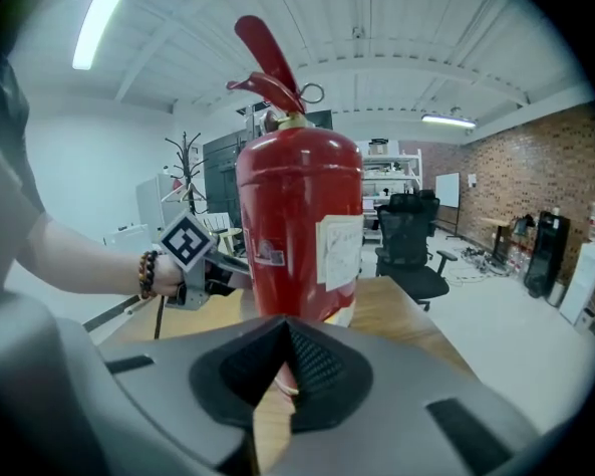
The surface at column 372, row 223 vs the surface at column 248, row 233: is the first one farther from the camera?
yes
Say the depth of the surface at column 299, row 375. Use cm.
8.1
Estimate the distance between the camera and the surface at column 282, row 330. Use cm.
9.5
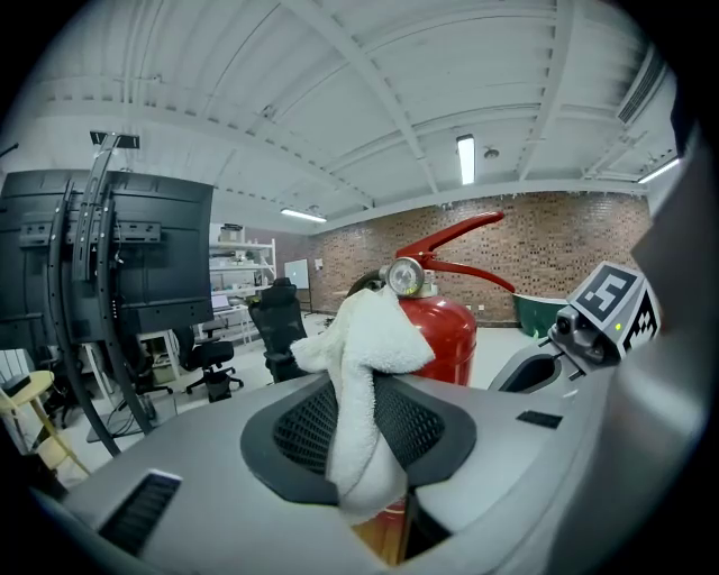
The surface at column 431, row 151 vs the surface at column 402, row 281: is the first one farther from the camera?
yes
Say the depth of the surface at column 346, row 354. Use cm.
9.1
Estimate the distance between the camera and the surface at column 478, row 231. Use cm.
271.3
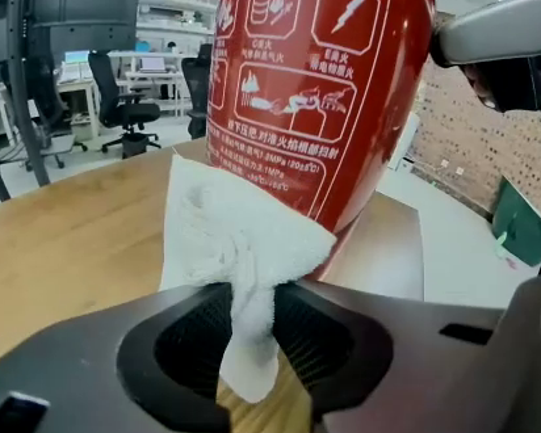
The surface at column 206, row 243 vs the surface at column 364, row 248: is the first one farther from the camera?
no
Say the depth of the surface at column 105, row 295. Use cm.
16.7
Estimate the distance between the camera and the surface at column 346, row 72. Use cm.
5.8
